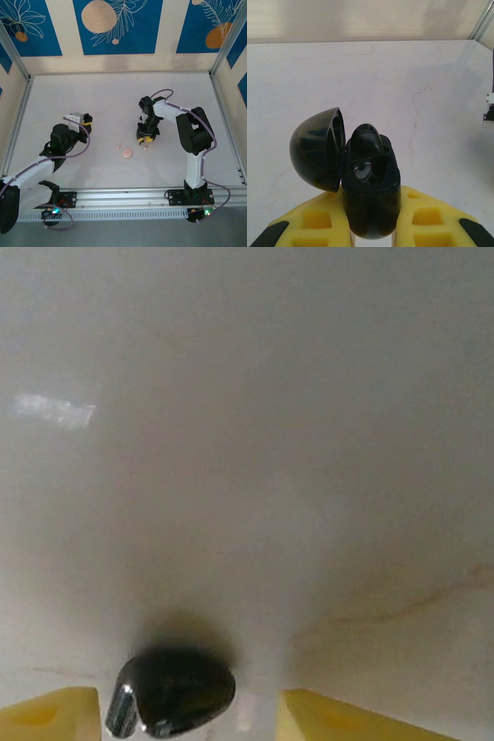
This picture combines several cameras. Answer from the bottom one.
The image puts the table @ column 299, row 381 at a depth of 6.1 cm.
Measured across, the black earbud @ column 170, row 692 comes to 1.5 cm.
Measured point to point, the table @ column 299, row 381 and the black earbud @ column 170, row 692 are 5.4 cm apart.
